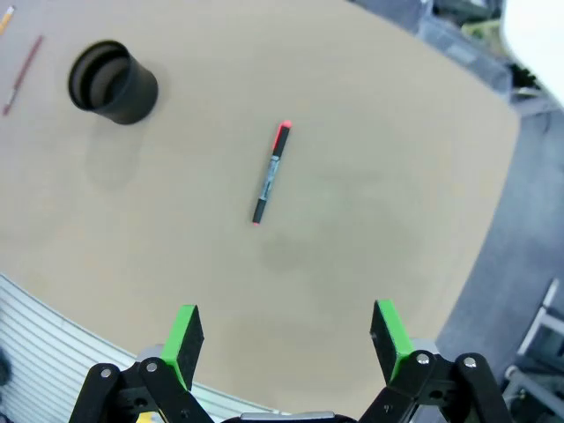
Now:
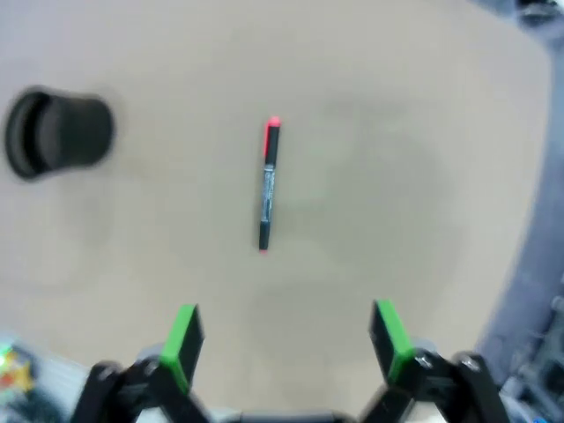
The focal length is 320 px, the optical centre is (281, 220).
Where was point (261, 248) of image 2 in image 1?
[254, 221]
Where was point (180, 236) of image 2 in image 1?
[188, 198]
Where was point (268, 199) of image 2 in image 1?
[269, 181]
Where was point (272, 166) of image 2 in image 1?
[278, 158]
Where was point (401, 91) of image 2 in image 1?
[387, 123]
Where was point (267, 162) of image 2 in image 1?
[274, 154]
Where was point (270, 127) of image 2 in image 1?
[282, 126]
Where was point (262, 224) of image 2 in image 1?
[259, 201]
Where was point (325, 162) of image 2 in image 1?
[319, 164]
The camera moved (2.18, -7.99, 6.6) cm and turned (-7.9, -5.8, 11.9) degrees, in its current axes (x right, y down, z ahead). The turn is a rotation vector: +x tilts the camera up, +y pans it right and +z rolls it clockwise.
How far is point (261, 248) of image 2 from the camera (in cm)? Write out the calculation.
Match in image 1: (254, 221)
Lens distortion: small
Corrected for the turn = (254, 221) rotated by (7.9, 5.8, -11.9) degrees = (282, 179)
Parallax in y = 179 - 248 = -69 px
Pixels from centre = 179 - 220 = -41 px
Depth = (focal length · move down - pixels from centre · move ahead) / parallax = (320 · (-7.99) - (-41) · 6.6) / (-69) = (-2556.8 - (-270.6)) / (-69) = -2286.2 / (-69) = 33.1 cm
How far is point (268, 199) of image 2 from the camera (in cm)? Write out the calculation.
Match in image 1: (269, 181)
Lens distortion: small
Corrected for the turn = (269, 181) rotated by (7.9, 5.8, -11.9) degrees = (289, 135)
Parallax in y = 135 - 199 = -64 px
Pixels from centre = 135 - 220 = -85 px
Depth = (focal length · move down - pixels from centre · move ahead) / parallax = (320 · (-7.99) - (-85) · 6.6) / (-64) = (-2556.8 - (-561)) / (-64) = -1995.8 / (-64) = 31.2 cm
